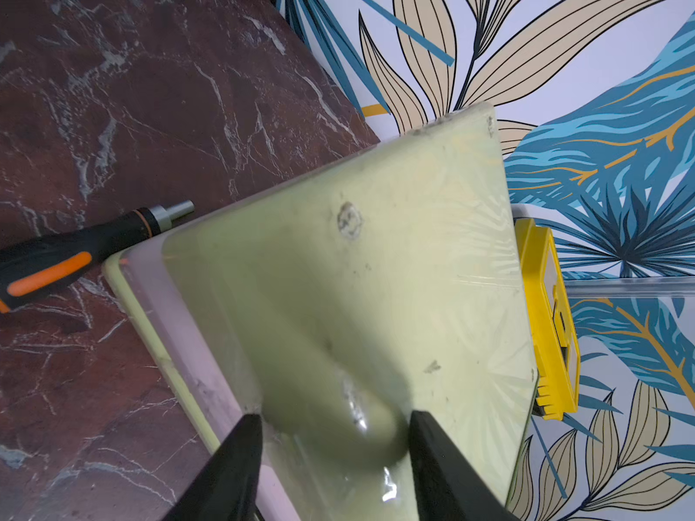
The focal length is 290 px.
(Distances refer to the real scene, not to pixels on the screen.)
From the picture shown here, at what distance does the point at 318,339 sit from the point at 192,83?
30.5 centimetres

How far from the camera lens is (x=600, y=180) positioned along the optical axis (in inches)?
19.49

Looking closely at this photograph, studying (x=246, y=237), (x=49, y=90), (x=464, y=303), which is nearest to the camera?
(x=246, y=237)

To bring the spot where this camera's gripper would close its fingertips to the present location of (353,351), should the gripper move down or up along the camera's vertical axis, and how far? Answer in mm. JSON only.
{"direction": "up", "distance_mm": 26}

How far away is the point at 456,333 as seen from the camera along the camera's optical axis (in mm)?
129

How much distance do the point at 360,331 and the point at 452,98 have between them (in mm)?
435

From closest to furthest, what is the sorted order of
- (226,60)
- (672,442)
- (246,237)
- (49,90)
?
1. (246,237)
2. (49,90)
3. (226,60)
4. (672,442)

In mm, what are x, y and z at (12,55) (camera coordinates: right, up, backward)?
(-231, 133, -189)

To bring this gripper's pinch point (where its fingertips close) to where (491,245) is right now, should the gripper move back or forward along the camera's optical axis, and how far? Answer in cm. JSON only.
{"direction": "forward", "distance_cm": 7.1}

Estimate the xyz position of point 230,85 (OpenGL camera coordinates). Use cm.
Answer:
(-12.6, 17.5, -30.5)

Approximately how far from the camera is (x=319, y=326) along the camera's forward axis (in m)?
0.078

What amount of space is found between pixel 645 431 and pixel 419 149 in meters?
0.848

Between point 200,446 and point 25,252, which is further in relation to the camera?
point 200,446

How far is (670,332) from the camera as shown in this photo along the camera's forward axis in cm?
66.1

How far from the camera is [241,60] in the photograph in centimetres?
31.7

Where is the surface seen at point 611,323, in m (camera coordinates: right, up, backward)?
(0.628, -0.141, -0.727)

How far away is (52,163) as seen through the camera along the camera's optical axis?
0.655 ft

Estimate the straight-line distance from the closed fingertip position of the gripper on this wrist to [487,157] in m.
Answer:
0.148

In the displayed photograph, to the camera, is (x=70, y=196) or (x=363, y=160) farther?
(x=70, y=196)

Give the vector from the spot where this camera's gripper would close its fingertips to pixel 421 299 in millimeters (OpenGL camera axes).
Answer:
(31, 37, -12)

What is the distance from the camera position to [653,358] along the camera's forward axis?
65.9cm

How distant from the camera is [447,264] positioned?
0.407 ft

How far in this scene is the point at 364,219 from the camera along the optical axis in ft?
0.278

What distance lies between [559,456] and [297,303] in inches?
34.55

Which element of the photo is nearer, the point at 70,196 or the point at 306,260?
the point at 306,260

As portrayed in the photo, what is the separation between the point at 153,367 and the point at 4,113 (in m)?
0.196

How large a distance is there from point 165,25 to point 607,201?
2.252 feet
